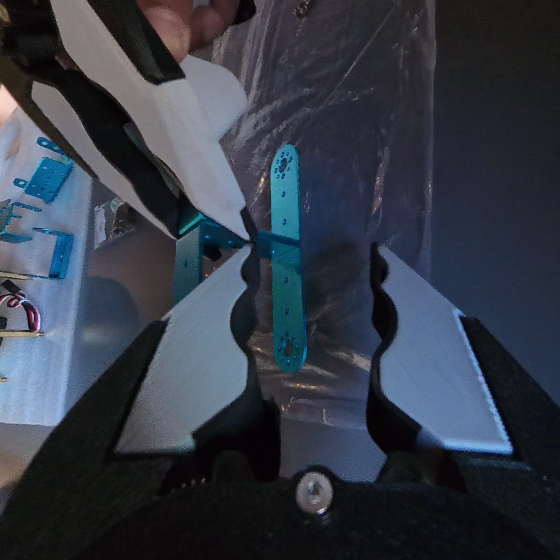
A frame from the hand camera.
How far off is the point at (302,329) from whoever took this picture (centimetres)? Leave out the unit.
16.9

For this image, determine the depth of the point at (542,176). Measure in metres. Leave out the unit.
0.127

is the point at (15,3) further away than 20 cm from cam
No

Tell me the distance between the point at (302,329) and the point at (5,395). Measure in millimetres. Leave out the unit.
340

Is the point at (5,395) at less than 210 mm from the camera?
No

